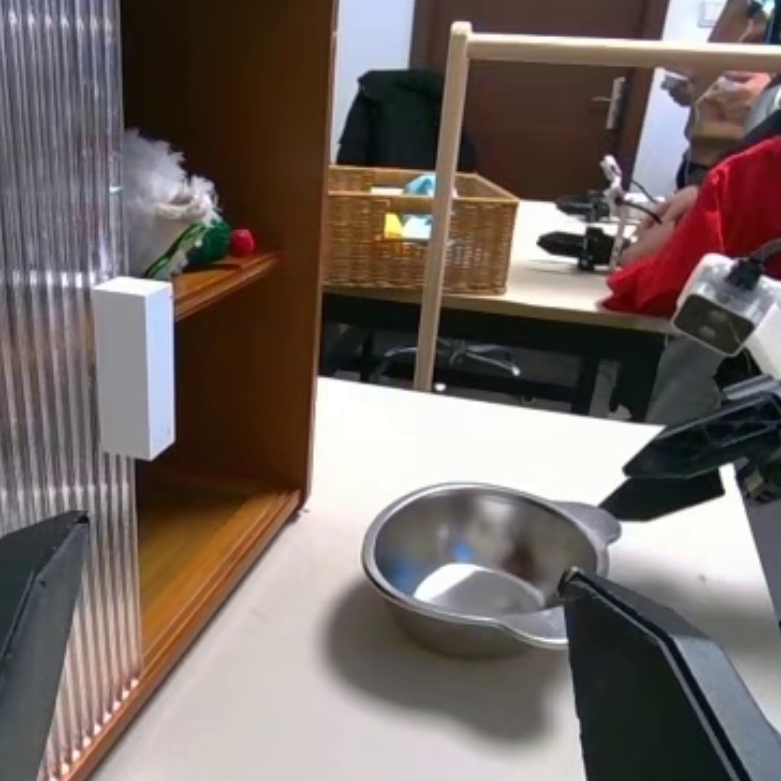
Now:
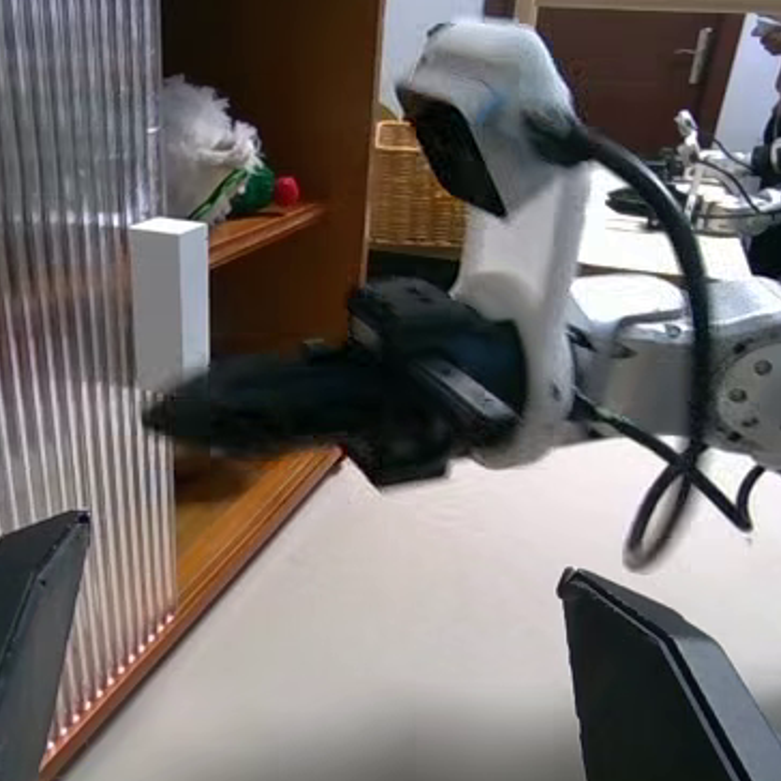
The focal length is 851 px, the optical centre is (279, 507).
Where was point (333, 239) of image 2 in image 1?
[288, 290]
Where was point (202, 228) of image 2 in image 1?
[167, 288]
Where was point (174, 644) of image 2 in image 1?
[142, 708]
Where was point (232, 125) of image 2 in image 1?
[188, 179]
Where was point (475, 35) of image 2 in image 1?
moved
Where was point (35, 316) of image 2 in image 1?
out of view
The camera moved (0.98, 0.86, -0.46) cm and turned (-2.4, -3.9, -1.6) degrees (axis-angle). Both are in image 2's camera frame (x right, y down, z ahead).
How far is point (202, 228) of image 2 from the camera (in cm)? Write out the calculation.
In image 1: (167, 288)
Lens distortion: small
Corrected for the turn = (167, 288) rotated by (2.4, 3.9, 1.6) degrees = (231, 249)
Disparity in x = 231 - 202 = 29 px
Pixels from centre = 231 - 279 = -48 px
Depth = (focal length * move right - pixels from centre * move ahead) / disparity = (851 * 0.98 - (-48) * (-0.46)) / 29 = (833.98 - 22.08) / 29 = 811.9 / 29 = 28.0 cm
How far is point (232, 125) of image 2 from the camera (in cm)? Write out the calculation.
In image 1: (188, 179)
Lens distortion: small
Corrected for the turn = (188, 179) rotated by (2.4, 3.9, 1.6) degrees = (255, 137)
Disparity in x = 255 - 232 = 23 px
Pixels from centre = 255 - 279 = -24 px
Depth = (focal length * move right - pixels from centre * move ahead) / disparity = (851 * 0.98 - (-24) * (-0.46)) / 23 = (833.98 - 11.04) / 23 = 822.94 / 23 = 35.8 cm
